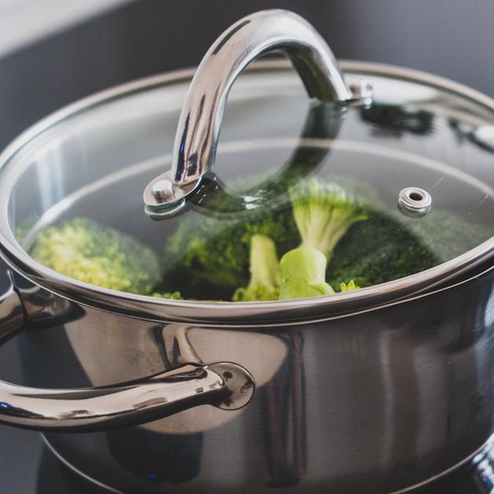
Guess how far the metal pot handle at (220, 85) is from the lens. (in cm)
57.6 cm

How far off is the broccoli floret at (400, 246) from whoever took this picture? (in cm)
59.0 cm

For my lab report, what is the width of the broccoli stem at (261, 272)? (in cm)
1.3 cm

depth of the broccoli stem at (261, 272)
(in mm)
613 mm

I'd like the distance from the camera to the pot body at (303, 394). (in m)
0.543 m

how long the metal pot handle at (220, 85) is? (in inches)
3.6 in

